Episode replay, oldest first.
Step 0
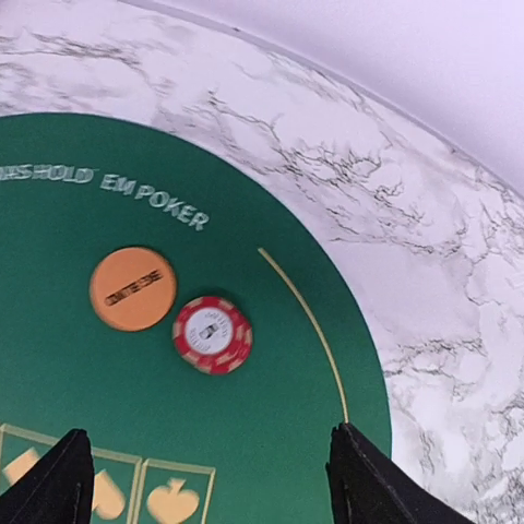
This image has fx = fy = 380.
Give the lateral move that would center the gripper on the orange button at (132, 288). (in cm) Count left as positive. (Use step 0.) 4.5
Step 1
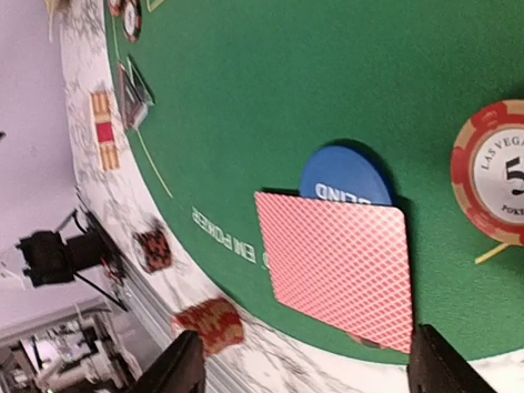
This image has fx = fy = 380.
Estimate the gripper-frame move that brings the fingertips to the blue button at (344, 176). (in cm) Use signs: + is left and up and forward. (-1.5, 1.7, 6.6)
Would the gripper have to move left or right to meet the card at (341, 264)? right
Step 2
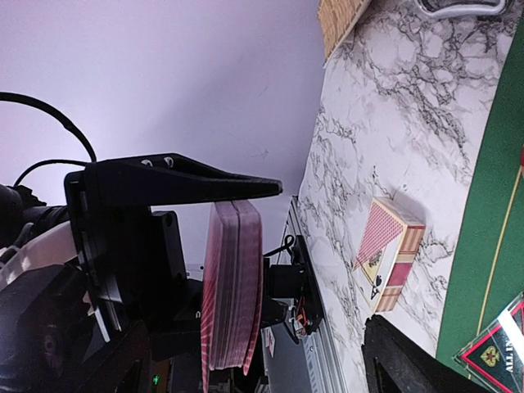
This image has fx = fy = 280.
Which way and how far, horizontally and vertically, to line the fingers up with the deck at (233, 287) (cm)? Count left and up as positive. (0.8, 2.2)
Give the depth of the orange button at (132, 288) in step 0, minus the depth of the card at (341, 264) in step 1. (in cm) 6.2
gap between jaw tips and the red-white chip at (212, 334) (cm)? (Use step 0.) 12.1
